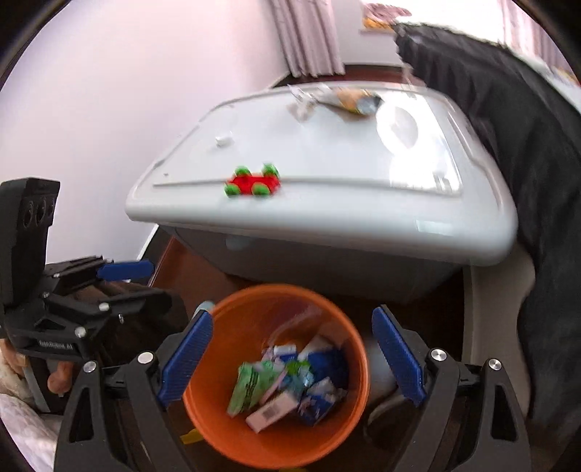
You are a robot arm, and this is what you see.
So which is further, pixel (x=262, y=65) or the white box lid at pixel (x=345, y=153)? pixel (x=262, y=65)
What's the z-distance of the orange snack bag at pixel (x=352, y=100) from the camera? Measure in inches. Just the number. 11.6
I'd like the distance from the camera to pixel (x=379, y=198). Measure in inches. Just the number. 8.4
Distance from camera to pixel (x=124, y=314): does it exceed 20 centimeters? no
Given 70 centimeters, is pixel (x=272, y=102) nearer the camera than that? yes
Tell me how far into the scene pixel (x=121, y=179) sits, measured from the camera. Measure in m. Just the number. 0.531
